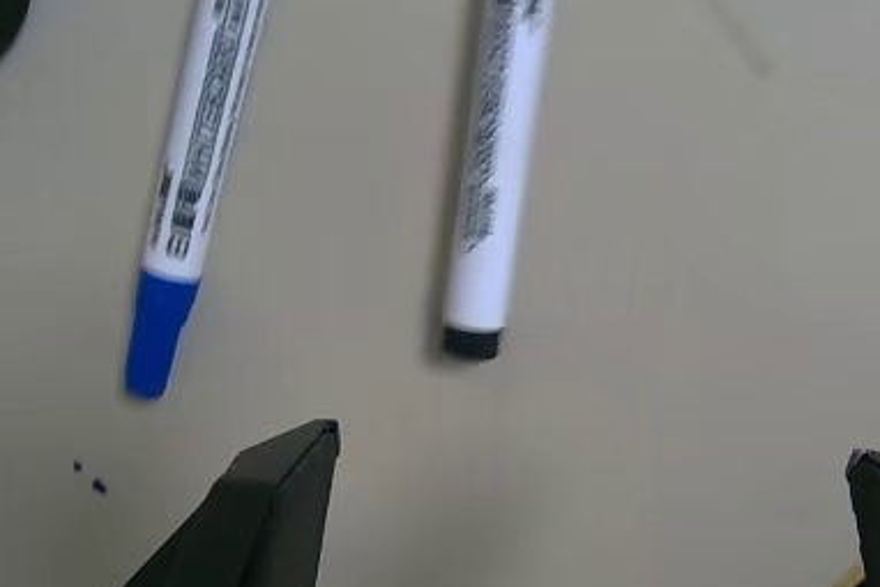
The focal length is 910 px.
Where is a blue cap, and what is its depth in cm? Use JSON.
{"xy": [164, 302], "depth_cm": 21.7}
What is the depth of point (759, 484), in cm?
23.1
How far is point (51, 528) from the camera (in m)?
0.249
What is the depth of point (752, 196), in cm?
20.8
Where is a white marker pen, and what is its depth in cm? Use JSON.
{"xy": [503, 132], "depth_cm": 19.5}
